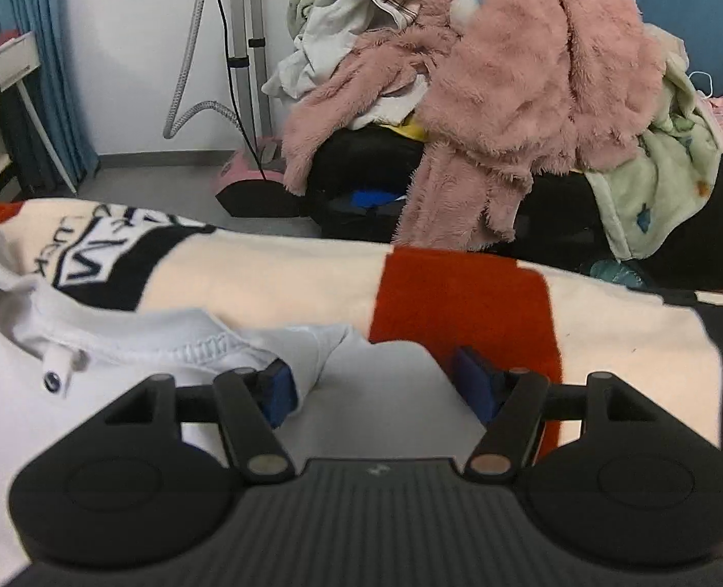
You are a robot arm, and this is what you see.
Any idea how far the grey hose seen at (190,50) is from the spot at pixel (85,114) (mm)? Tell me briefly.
Somewhere around 848 millimeters.
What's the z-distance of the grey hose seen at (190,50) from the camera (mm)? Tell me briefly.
784 millimeters or so.
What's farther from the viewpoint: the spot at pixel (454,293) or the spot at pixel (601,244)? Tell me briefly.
Probably the spot at pixel (601,244).
